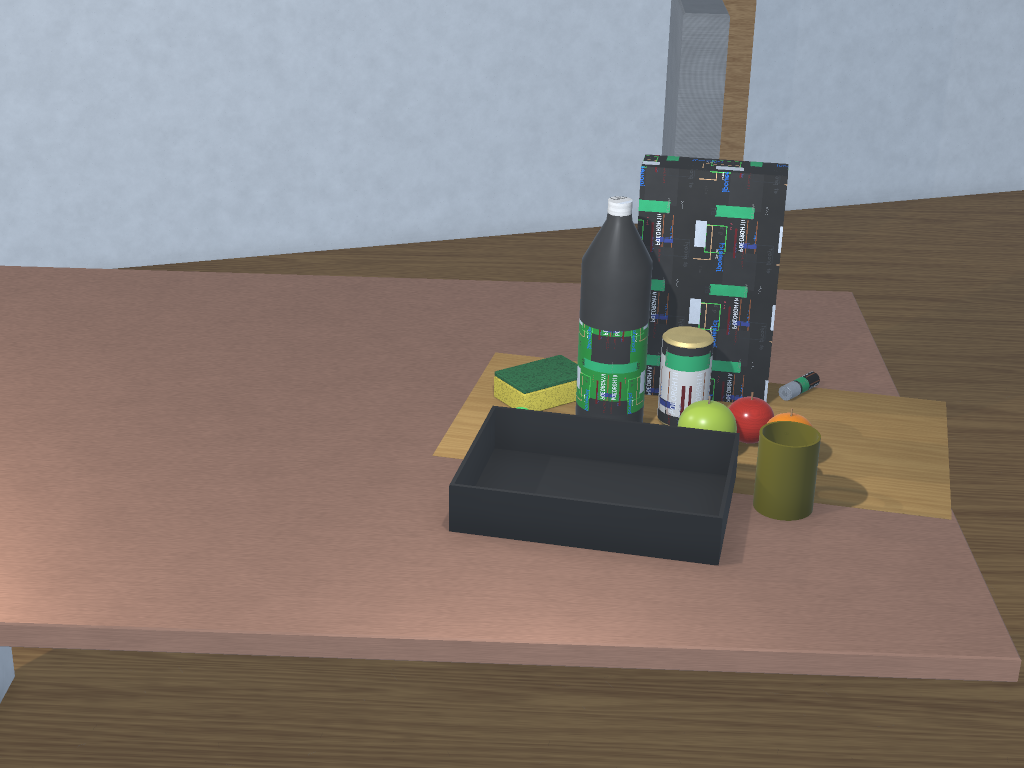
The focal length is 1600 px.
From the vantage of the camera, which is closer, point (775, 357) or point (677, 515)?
point (677, 515)

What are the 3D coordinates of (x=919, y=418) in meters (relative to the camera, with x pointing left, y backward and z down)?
(-0.544, -2.135, 0.046)

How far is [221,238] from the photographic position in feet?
16.29

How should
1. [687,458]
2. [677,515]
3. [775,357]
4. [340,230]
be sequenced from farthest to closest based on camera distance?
[340,230]
[775,357]
[687,458]
[677,515]

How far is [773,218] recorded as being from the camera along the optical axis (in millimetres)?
2055

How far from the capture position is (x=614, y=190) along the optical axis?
17.471 ft

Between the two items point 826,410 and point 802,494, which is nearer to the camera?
point 802,494

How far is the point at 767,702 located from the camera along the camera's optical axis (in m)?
2.91

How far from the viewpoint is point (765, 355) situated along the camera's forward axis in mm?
2133

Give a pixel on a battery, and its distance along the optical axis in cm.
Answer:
(799, 386), 218.1 cm

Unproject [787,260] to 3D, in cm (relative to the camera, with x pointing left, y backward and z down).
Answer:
(-87.7, -509.5, -39.3)

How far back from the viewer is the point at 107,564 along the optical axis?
5.735 ft

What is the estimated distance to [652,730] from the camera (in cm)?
282.7

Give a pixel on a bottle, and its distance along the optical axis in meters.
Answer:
(614, 319), 1.976 meters

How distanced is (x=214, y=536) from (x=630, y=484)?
19.67 inches

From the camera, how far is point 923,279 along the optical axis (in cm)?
496.3

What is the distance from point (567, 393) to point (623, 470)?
20.6cm

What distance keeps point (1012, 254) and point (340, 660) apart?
307.9cm

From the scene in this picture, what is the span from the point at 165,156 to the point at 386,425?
295.7 cm
